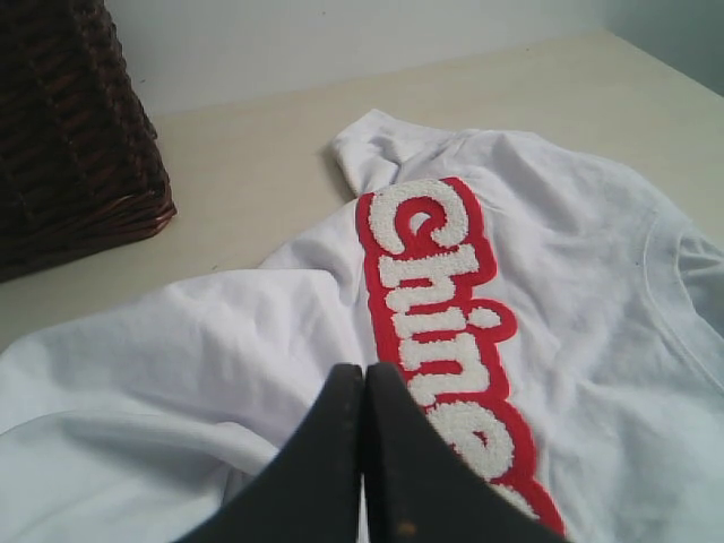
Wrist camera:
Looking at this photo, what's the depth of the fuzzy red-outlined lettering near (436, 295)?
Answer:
around 36.6 cm
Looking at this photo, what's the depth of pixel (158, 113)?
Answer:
around 64.3 cm
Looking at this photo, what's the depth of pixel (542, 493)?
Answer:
around 26.4 cm
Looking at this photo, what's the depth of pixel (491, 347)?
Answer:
around 32.8 cm
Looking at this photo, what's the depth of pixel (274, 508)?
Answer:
around 6.7 cm
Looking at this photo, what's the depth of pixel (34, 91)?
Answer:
around 36.4 cm
